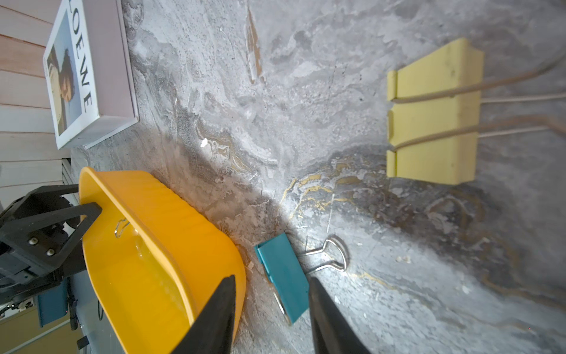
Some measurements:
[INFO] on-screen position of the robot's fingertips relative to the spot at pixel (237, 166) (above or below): Below.
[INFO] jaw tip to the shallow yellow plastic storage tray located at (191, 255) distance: 85 millimeters.
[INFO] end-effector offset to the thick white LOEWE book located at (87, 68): Left 230 millimeters, up 89 millimeters and forward 209 millimeters.
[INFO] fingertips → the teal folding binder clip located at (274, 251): 48 millimeters.
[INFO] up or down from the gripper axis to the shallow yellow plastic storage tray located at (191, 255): Down.
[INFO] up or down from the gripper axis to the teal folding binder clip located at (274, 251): Down.
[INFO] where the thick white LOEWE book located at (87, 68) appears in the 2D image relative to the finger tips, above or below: Above.
